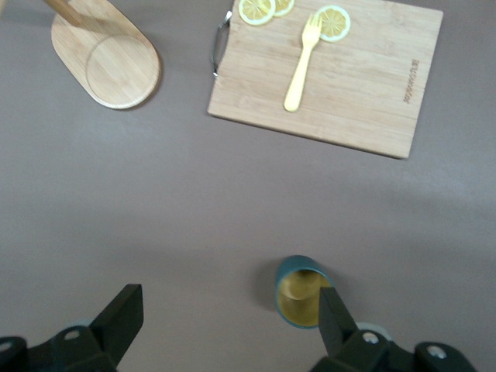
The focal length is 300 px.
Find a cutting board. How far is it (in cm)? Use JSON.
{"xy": [362, 98], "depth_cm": 47.7}
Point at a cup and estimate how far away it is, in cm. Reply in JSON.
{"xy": [300, 277], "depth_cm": 48.6}
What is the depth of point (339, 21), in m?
0.479
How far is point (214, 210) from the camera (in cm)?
50.6
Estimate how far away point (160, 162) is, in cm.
51.2
